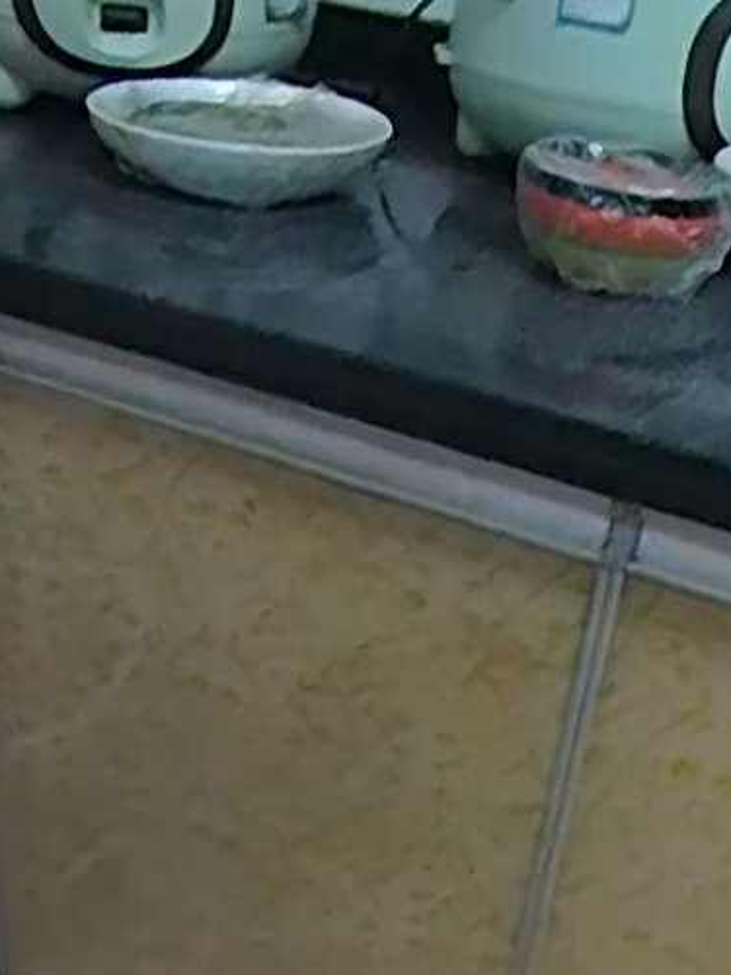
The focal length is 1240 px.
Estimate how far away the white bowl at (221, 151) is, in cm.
79.8
